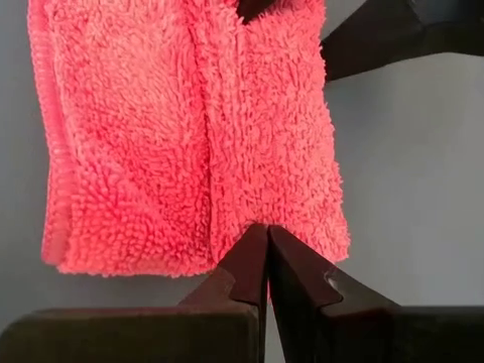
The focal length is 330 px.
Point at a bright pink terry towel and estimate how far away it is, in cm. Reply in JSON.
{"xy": [189, 127], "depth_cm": 11.7}
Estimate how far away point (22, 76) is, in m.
0.10
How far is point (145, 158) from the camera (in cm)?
10.9
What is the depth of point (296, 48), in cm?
13.2
